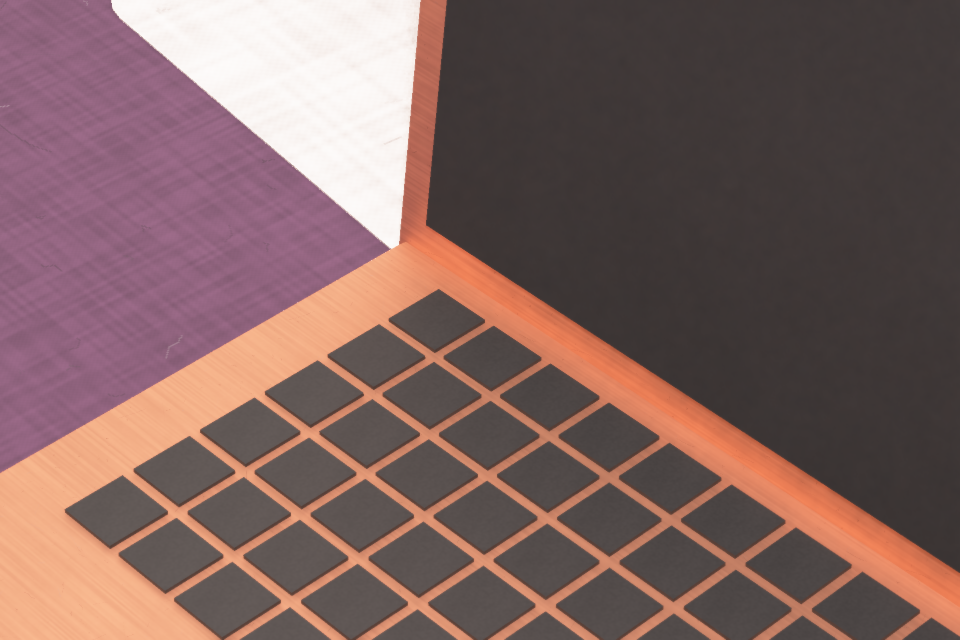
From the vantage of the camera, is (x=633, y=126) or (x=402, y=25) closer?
(x=633, y=126)

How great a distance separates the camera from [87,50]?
819 millimetres

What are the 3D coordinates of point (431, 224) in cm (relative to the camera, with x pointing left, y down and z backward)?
(1.2, -2.3, -72.2)

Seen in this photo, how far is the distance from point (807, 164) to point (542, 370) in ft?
0.324

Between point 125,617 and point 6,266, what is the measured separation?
142 mm

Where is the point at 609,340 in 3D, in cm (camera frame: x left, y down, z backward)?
(-3.0, 0.5, -68.8)

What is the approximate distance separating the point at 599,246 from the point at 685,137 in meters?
0.043

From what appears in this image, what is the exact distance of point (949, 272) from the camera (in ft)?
1.978

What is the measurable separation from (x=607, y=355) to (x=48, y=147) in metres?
0.178

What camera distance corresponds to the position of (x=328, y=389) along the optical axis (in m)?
0.688

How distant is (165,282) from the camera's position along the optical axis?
74.1 centimetres

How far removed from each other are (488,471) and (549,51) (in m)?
0.094

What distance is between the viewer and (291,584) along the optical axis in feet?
2.098

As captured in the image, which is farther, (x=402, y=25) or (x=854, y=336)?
(x=402, y=25)

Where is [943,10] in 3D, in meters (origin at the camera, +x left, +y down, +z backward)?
(-0.089, -0.060, -0.581)

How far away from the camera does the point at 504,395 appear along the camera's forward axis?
686mm

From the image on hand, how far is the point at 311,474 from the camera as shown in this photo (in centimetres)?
66.6

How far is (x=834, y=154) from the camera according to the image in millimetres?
615

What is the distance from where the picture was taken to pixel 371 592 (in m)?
0.637

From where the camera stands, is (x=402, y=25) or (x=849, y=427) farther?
(x=402, y=25)

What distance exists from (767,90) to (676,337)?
71 mm
